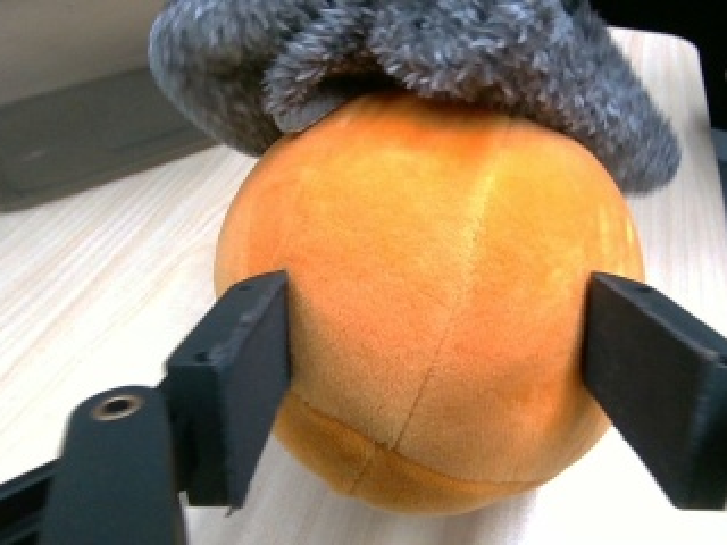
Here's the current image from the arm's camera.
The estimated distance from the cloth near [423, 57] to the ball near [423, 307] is 1.8 inches.
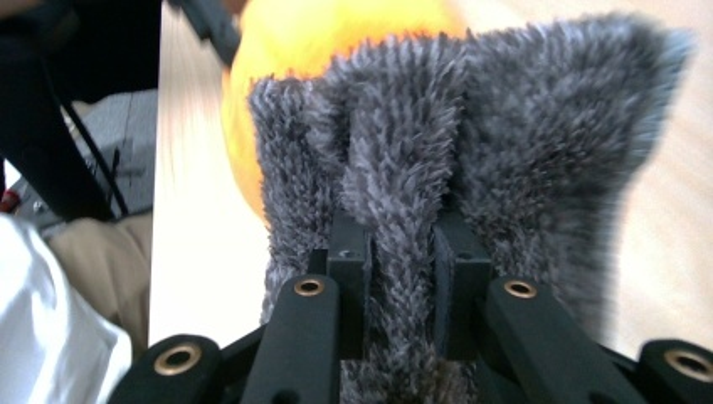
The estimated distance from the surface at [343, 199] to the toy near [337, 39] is 2.5 inches.
